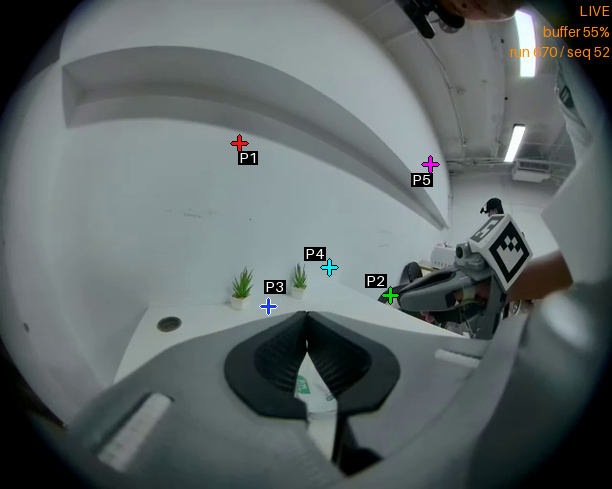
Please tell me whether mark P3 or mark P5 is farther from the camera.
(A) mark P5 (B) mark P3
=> A
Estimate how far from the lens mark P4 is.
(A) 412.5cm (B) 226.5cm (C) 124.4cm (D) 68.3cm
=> D
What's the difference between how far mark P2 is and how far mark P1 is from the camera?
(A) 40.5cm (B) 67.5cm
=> B
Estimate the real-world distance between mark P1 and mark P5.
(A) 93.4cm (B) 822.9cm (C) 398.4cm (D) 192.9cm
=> D
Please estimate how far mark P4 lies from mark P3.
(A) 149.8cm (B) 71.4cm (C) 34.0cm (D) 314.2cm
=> C
